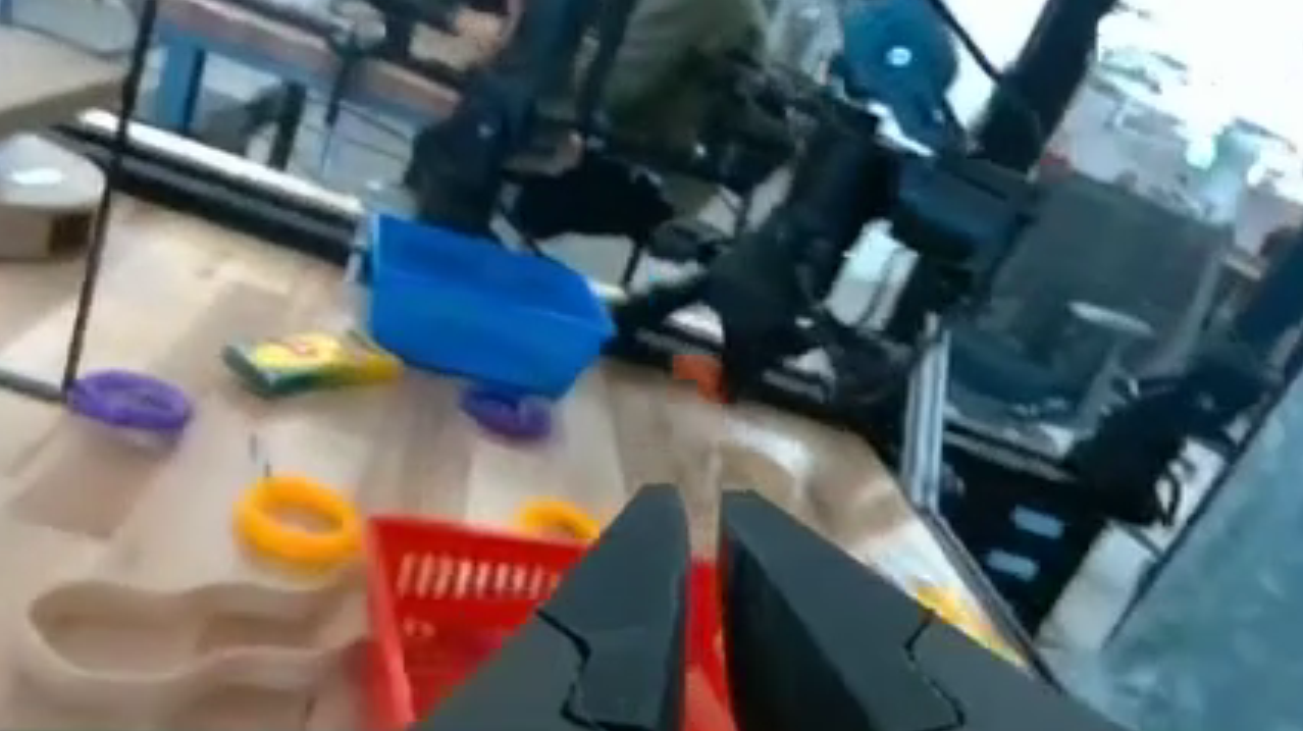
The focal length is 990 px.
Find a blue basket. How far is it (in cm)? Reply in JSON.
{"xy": [487, 316], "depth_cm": 59.6}
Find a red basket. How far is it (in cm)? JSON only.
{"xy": [460, 582], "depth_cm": 37.2}
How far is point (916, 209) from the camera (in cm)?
59.7
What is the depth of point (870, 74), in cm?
58.0
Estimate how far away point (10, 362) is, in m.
0.44
